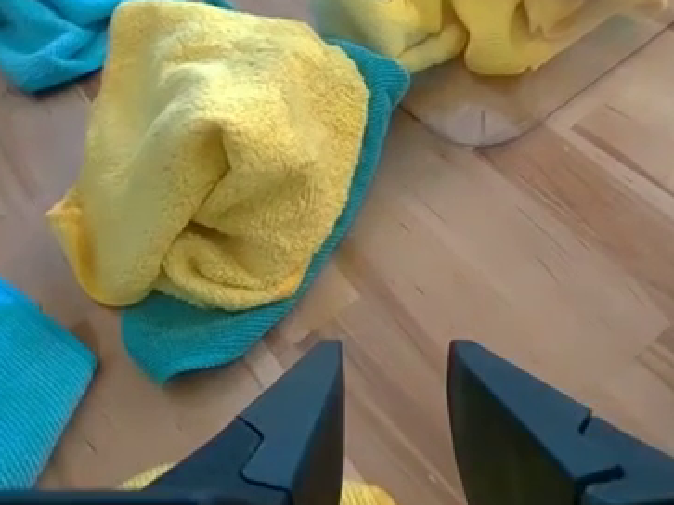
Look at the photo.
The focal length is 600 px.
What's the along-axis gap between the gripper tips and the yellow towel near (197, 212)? 13.6 cm.
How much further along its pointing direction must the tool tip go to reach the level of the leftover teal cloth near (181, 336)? 12.4 cm.
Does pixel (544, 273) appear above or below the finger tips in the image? Above.
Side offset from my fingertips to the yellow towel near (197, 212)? Left: 7.0 cm.
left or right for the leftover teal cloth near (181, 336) Left.
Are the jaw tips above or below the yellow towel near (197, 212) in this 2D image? Below.
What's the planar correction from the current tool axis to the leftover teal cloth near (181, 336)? Left: 7.8 cm / down: 5.8 cm.
